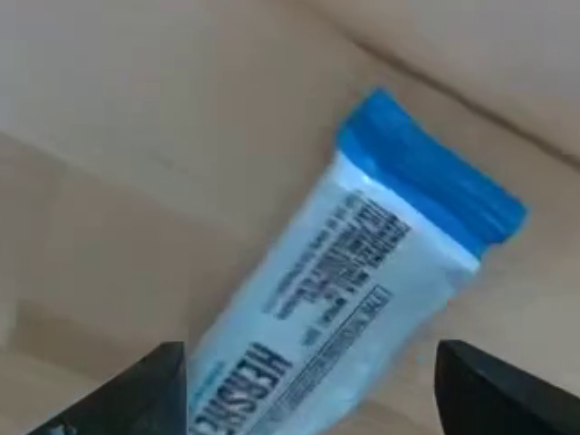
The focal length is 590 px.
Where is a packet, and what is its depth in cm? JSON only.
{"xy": [404, 214], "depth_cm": 9.9}
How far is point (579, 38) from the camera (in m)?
0.09
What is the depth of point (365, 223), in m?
0.10
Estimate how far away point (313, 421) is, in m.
0.12
